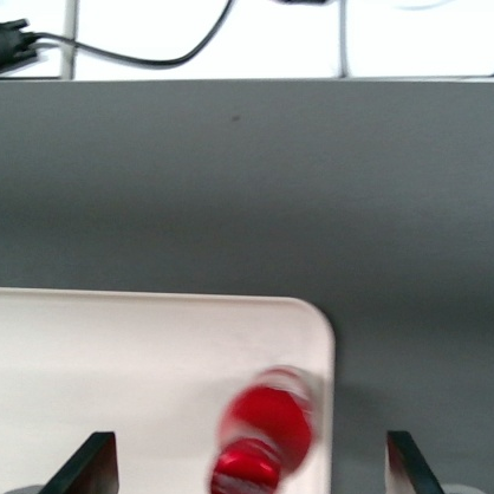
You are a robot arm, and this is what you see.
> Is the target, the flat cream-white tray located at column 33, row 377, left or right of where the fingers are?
left
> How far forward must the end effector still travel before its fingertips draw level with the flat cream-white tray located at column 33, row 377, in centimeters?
19.2
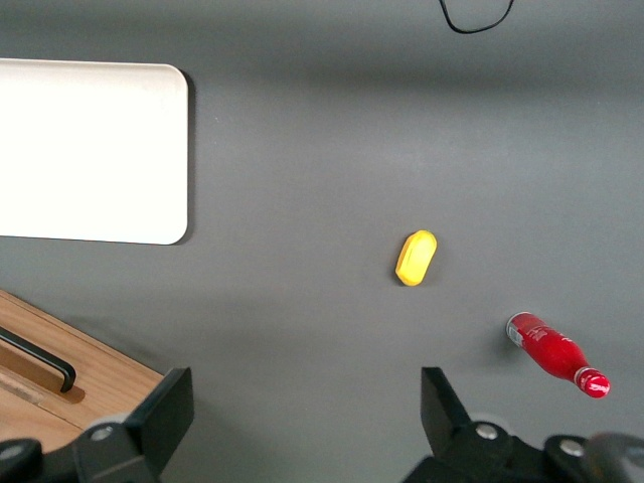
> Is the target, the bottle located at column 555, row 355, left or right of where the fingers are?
right
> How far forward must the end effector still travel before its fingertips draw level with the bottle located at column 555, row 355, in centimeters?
30.4
